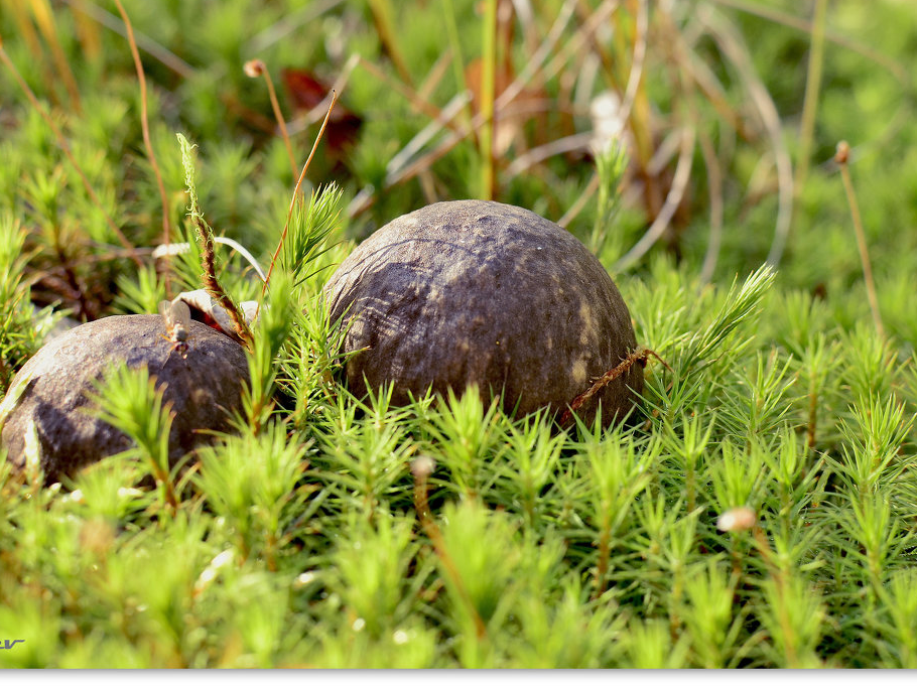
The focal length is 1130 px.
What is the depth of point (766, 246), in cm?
29.2
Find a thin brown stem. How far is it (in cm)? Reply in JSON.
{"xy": [143, 98], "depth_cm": 20.9}
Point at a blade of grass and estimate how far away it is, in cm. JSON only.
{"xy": [820, 42], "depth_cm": 28.6}
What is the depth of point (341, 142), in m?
0.287
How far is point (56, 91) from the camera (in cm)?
29.7
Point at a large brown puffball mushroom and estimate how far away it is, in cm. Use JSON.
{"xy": [487, 311], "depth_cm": 18.8}
